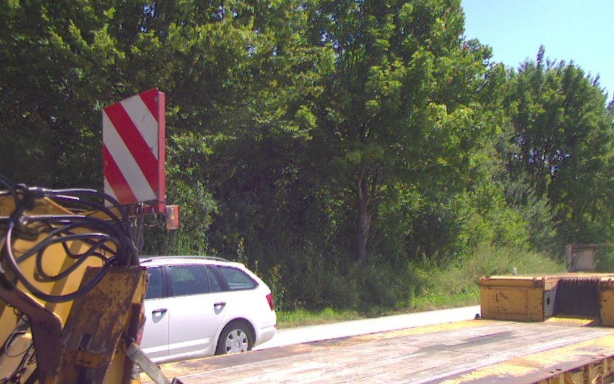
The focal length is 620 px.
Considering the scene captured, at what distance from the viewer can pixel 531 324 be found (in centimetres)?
862

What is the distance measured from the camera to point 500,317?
965 cm

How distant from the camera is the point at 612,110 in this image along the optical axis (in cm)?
4358

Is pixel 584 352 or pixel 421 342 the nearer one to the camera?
pixel 584 352

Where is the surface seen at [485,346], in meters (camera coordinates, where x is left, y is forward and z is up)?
(-1.78, 6.43, -1.52)

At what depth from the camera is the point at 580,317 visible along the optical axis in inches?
369

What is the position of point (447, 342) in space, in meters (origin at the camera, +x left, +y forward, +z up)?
(-1.46, 6.69, -1.55)

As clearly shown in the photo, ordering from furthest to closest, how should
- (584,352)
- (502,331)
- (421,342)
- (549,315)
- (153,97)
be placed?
1. (549,315)
2. (502,331)
3. (421,342)
4. (584,352)
5. (153,97)

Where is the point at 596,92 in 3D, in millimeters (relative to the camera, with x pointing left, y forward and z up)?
(-15932, 37585, 5186)

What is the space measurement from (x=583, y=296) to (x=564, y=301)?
28 cm

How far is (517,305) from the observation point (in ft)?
32.4

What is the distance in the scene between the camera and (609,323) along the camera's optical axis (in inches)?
356

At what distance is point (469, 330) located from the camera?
791cm

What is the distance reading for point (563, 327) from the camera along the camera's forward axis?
8223 millimetres

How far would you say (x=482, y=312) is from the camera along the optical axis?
1006 cm

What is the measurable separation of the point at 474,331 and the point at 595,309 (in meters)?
2.88

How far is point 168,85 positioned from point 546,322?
8.00 m

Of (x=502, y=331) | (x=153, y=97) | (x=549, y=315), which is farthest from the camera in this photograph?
(x=549, y=315)

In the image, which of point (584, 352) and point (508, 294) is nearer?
point (584, 352)

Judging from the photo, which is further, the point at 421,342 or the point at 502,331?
the point at 502,331

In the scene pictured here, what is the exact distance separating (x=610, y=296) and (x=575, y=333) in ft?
5.54

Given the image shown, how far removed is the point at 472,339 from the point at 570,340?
1021mm

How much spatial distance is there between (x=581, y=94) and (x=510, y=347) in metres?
34.0
